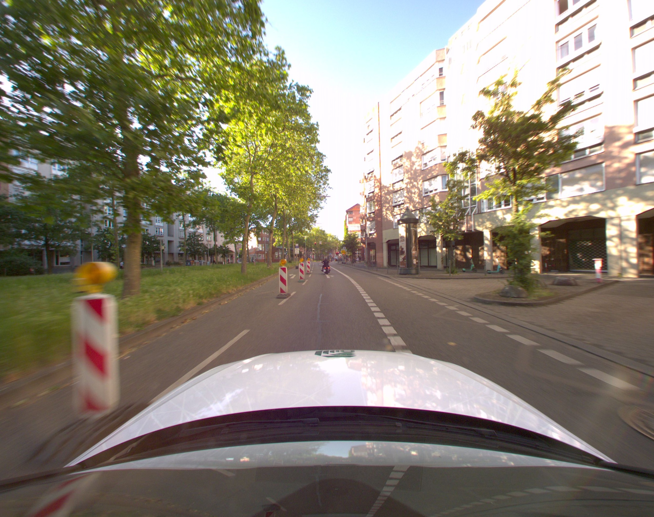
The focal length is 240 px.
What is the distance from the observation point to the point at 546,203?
15.8 meters

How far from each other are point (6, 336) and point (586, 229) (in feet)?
81.8

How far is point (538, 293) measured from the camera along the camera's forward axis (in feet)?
27.2

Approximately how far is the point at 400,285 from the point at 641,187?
12864 mm

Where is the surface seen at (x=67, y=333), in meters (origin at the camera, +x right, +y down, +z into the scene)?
(-4.07, 1.16, 3.77)

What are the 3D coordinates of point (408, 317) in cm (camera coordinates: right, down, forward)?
(199, 153, 631)

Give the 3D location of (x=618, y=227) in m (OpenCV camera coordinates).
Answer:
(15.31, -1.57, 13.05)

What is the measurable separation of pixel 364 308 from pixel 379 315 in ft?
2.93

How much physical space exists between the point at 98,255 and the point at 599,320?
189ft

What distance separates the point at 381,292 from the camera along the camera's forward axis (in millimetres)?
10707

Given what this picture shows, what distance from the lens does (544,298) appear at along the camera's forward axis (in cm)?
758

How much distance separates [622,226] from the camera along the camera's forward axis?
12.9 metres

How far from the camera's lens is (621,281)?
11.4m

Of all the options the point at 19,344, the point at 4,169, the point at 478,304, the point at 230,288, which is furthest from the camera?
the point at 230,288

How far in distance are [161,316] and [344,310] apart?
15.1 ft

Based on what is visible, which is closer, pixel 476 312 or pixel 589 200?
pixel 476 312

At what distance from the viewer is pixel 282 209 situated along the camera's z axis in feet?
116

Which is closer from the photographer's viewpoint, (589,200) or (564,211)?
(589,200)

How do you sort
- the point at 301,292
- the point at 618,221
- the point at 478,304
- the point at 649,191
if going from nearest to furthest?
the point at 478,304 < the point at 301,292 < the point at 649,191 < the point at 618,221

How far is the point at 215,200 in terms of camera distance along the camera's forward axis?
8.47 m

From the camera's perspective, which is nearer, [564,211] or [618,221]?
[618,221]

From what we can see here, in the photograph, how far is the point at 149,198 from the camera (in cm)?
558

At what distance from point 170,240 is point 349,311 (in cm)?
6693
